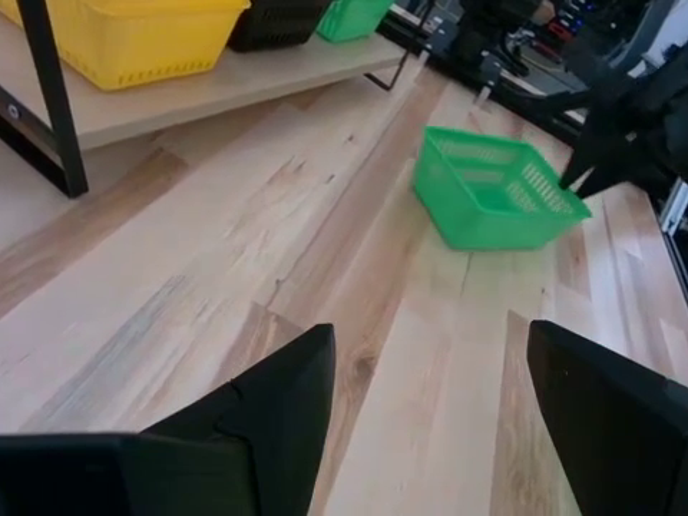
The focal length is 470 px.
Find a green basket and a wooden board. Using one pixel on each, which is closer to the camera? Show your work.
Green basket: pixel (506, 194), depth: about 51.1 cm
Wooden board: pixel (251, 78), depth: about 36.2 cm
Depths: 36.2 < 51.1
Closer to the camera: wooden board
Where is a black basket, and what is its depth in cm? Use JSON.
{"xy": [277, 23], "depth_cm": 37.6}
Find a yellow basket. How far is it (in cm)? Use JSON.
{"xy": [134, 42], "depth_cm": 26.0}
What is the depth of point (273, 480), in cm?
6.7
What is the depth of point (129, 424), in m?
0.208
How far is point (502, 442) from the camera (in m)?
0.291
